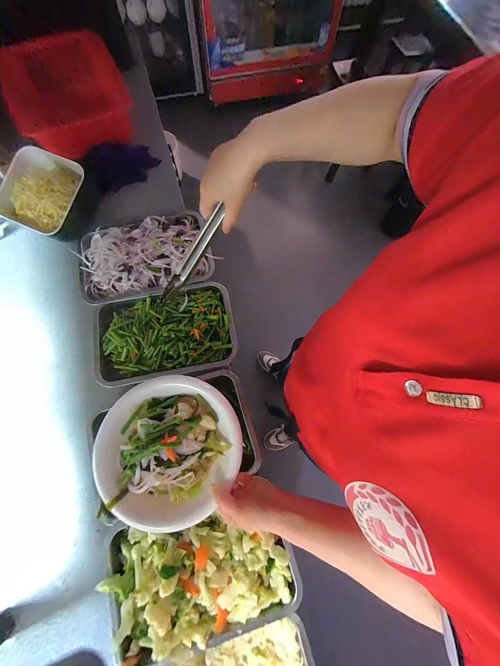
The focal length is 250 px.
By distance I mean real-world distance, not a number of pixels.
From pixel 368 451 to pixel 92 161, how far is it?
827mm

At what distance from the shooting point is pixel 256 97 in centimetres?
167.5

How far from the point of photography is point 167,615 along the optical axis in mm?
388

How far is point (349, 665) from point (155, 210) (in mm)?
1503

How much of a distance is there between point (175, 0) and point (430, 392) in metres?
2.046

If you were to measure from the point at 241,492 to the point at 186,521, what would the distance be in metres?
0.087

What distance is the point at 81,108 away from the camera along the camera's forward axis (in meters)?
0.748

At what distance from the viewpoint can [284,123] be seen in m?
0.296

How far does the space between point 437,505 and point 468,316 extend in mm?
119

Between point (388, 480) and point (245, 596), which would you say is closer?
point (388, 480)

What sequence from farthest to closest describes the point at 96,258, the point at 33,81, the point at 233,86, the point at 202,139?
the point at 202,139 → the point at 233,86 → the point at 33,81 → the point at 96,258

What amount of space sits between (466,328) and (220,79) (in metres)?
2.058

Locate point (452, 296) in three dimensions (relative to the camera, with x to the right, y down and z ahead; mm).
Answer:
(132, -24, 165)

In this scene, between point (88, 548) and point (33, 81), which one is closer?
point (88, 548)

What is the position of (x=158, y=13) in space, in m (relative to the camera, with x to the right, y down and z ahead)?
(-0.462, -1.617, 1.275)

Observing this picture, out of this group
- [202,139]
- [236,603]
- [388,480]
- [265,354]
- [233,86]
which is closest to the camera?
[388,480]

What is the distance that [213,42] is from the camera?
136.3 centimetres

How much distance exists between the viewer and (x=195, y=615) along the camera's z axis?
0.400m

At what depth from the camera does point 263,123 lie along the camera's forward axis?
297mm

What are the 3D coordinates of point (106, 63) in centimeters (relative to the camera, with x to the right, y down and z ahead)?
(-39.5, -74.0, 69.3)

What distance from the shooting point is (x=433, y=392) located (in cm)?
16.4

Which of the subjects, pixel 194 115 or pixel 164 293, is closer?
pixel 164 293

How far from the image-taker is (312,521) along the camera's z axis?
1.116 feet
